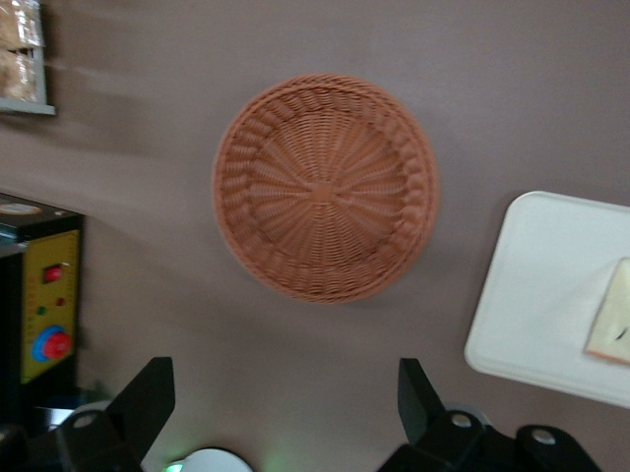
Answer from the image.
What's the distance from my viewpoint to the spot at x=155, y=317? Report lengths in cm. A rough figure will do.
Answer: Approx. 64 centimetres
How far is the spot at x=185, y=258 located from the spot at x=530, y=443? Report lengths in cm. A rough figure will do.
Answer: Approx. 57 centimetres
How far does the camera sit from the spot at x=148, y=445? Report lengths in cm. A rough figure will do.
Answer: Approx. 12 centimetres
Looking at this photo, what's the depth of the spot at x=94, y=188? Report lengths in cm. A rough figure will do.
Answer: Approx. 60 centimetres
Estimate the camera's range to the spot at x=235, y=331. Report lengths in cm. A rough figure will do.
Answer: Approx. 62 centimetres
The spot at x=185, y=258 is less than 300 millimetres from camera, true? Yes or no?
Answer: No
